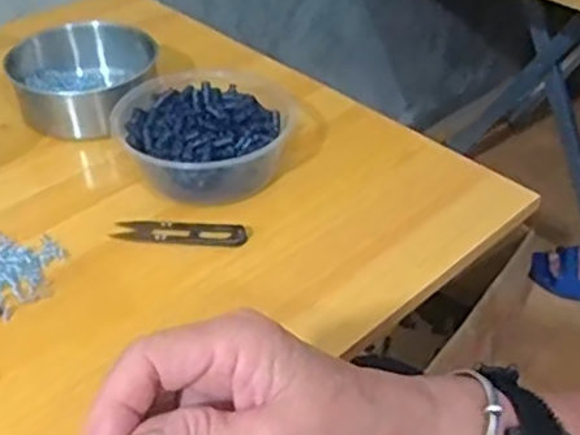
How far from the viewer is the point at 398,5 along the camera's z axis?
1194mm

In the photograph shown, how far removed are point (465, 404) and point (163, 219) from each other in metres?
0.345

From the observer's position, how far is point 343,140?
66.4cm

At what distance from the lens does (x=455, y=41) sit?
126.3 cm

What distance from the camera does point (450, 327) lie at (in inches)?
40.87

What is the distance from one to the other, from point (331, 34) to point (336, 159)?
51.4 cm

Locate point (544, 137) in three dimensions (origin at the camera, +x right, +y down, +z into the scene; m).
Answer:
(0.427, -0.135, 1.263)

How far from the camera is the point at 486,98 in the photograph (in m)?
1.332

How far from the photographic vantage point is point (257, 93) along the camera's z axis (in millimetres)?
638

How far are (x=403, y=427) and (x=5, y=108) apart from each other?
0.550 meters

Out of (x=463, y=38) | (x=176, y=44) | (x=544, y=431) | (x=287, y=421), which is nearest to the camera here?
(x=287, y=421)

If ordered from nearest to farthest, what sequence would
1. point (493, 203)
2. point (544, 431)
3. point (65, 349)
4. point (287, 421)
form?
point (287, 421) < point (544, 431) < point (65, 349) < point (493, 203)

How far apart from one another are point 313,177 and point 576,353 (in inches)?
23.23

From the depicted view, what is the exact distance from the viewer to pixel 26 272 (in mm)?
539

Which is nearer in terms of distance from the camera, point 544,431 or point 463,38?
point 544,431

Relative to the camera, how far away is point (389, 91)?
50.35 inches

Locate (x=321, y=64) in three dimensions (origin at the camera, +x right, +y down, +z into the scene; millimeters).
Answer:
(47, -225, 1137)

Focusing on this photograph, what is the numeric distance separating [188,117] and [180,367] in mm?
387

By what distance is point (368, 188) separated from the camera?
0.620 metres

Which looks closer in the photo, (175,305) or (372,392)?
(372,392)

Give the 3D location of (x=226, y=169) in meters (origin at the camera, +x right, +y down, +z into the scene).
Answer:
(-0.046, -0.035, 0.566)

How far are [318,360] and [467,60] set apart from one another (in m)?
1.104

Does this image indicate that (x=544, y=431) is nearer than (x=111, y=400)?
No
